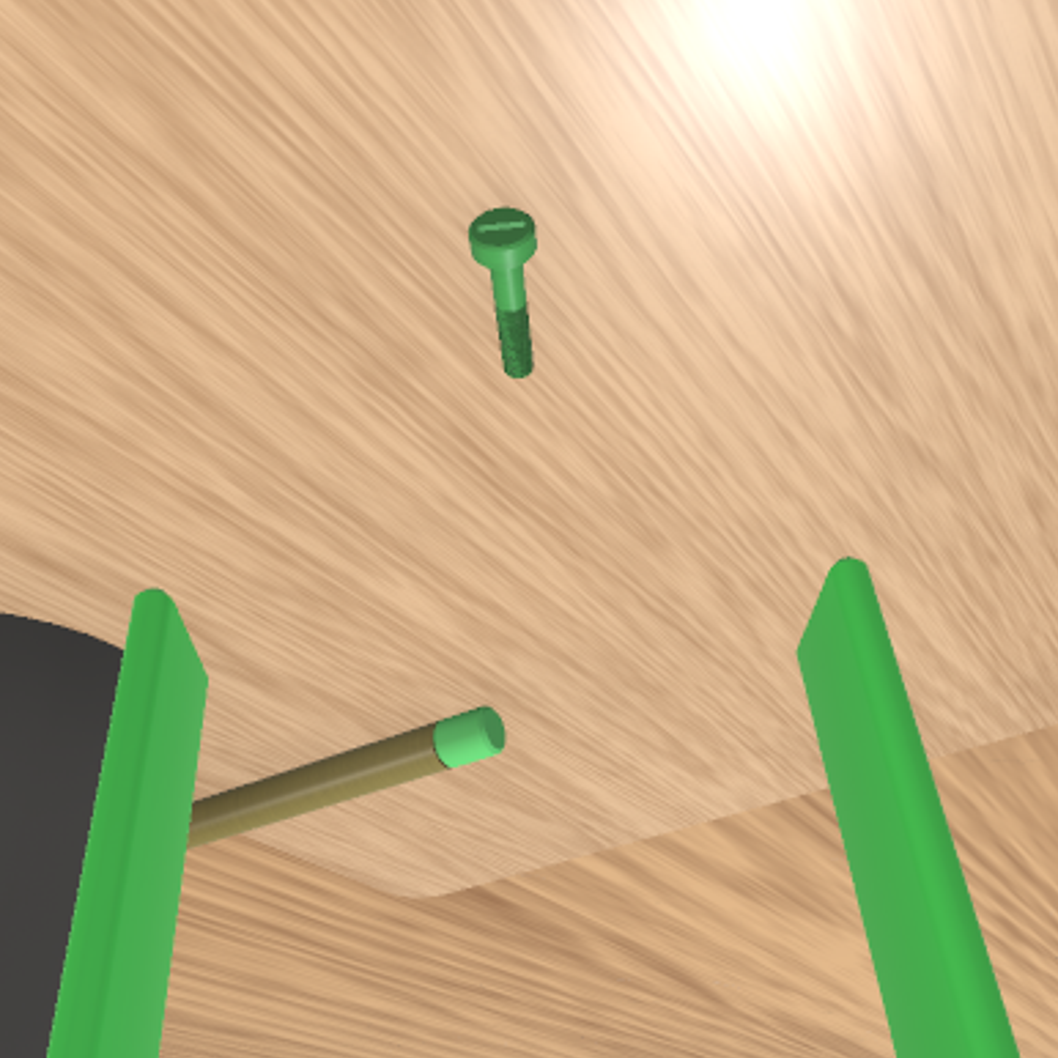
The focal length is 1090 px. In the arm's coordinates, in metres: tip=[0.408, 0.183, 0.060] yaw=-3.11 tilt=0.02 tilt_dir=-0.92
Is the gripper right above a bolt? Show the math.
Bolt: at (505, 256)
Where the gripper would land: (488, 311)
Gap right in the image: about 0.003 m
Gap up in the image: about 0.019 m
Image right, in the arm's axes = (cos(yaw), sin(yaw)) = (cos(-3.11), sin(-3.11)) = (-1.000, -0.032)
Image up, in the arm's axes = (-sin(yaw), cos(yaw)) = (0.032, -1.000)
Move = gap right * image right + gap up * image up = 0.003 * (-1.000, -0.032) + 0.019 * (0.032, -1.000) = (-0.002, -0.019) m
Target = tip + move = (0.408, 0.183) + (-0.002, -0.019) = (0.406, 0.164) m
Length of the move = sqrt((-0.002)^2 + (-0.019)^2) = 0.019 m
Lined up (within 0.02 m)? 0.019 < 0.02, so yes
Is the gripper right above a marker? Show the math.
Marker: at (349, 774)
Where the gripper would land: (488, 311)
Gap right in the image: about -0.039 m
Gap up in the image: about -0.150 m
Image right, in the arm's axes = (cos(yaw), sin(yaw)) = (cos(-3.11), sin(-3.11)) = (-1.000, -0.032)
Image up, in the arm's axes = (-sin(yaw), cos(yaw)) = (0.032, -1.000)
Move = gap right * image right + gap up * image up = -0.039 * (-1.000, -0.032) + (-0.150) * (0.032, -1.000) = (0.034, 0.151) m
Target = tip + move = (0.408, 0.183) + (0.034, 0.151) = (0.442, 0.334) m
Length of the move = sqrt(0.034^2 + 0.151^2) = 0.155 m
Lined up (within 0.02 m)? 0.155 >= 0.02, so no
